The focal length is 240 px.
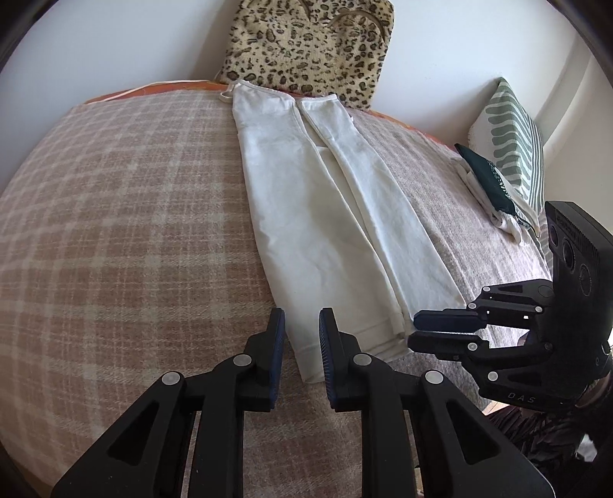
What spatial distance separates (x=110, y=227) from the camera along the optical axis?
145mm

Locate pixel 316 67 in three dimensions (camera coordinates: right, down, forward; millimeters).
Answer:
(31, -414, 402)

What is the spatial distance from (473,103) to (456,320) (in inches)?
37.54

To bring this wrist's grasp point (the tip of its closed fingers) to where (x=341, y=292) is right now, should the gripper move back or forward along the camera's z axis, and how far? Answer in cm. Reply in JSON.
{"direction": "forward", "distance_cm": 2.9}

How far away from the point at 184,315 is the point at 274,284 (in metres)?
0.062

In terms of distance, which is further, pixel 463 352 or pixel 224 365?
pixel 463 352

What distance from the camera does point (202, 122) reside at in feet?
0.838

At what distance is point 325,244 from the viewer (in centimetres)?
18.0

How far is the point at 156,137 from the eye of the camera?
216mm

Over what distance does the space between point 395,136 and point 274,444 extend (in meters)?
0.522

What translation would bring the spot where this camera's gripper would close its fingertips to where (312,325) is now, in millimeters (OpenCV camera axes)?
(6, 10, 11)

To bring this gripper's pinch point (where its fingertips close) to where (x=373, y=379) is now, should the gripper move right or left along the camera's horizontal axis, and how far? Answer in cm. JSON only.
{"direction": "right", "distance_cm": 2.3}

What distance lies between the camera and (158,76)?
0.374m

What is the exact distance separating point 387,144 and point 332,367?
402mm

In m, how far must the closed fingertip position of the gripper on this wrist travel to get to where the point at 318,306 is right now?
0.022

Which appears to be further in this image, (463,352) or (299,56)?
(299,56)

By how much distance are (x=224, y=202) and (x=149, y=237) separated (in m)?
0.071

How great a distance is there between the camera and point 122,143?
0.197m

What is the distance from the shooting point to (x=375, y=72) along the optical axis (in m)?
0.422

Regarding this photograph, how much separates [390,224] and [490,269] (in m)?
0.205

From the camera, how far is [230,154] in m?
0.228

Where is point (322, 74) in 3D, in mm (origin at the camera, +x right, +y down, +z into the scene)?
(46, -403, 413)

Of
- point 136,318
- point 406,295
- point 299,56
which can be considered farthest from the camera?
point 299,56

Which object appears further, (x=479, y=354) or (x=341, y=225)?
(x=341, y=225)

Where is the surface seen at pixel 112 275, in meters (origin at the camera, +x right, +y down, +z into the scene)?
(-0.136, 0.016, 0.128)

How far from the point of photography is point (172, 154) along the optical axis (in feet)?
0.672

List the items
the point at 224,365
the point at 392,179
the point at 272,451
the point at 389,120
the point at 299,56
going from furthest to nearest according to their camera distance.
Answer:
the point at 389,120 → the point at 299,56 → the point at 392,179 → the point at 272,451 → the point at 224,365
